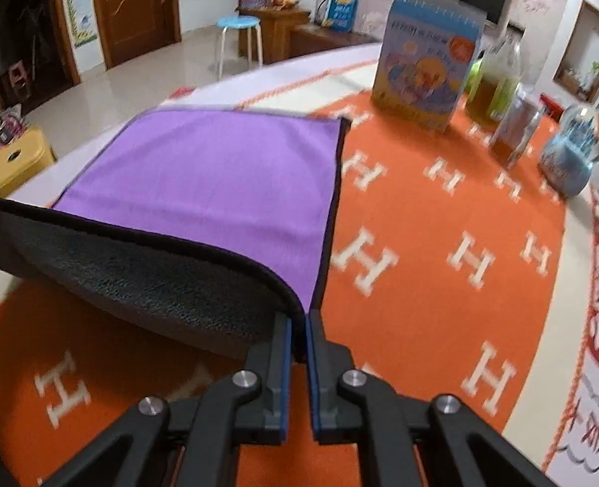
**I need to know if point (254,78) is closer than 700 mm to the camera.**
yes

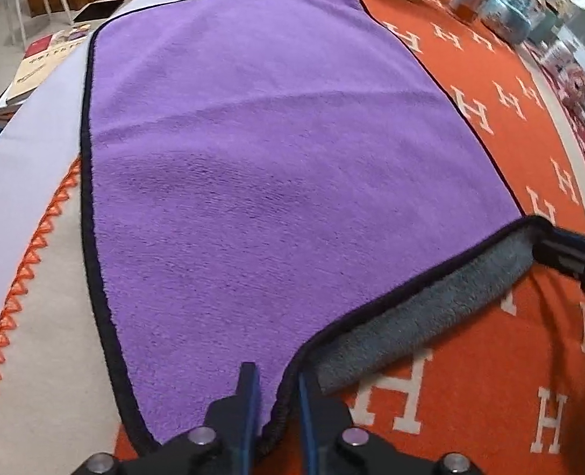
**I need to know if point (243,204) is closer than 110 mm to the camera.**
no

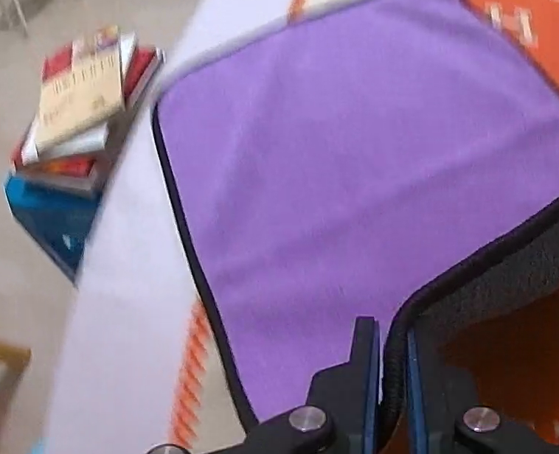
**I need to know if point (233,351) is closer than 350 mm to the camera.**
yes

